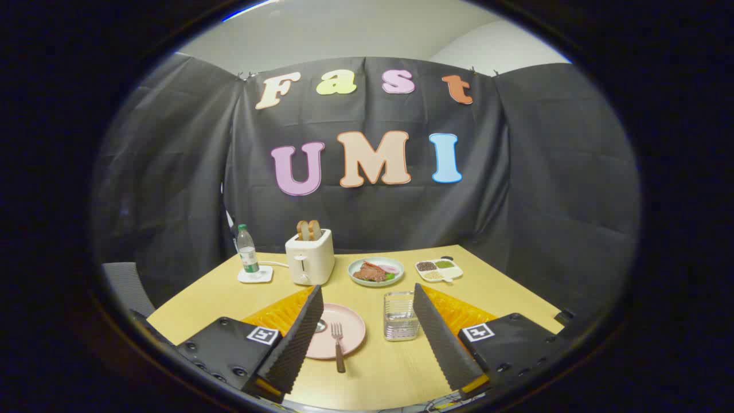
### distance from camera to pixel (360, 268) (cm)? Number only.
66.7

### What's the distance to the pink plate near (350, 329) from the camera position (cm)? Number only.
35.7

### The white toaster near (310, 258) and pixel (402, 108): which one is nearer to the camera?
white toaster near (310, 258)

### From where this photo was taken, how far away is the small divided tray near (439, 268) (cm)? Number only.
63.1

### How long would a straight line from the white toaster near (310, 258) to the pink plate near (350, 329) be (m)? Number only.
0.269

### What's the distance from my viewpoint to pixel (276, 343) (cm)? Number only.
5.8

